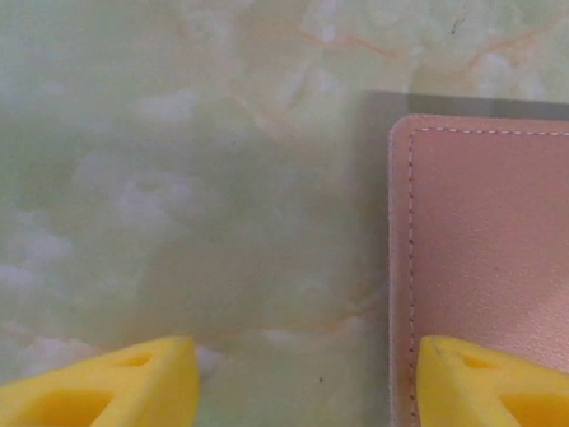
Operator: Should the end effector go left or right so it's aligned with the card holder @ column 541, row 246?
A: right B: left
Robot: A: right
Operator: What's the depth of the card holder @ column 541, row 246 in this frame?
A: 459 mm B: 219 mm C: 104 mm
Robot: C: 104 mm
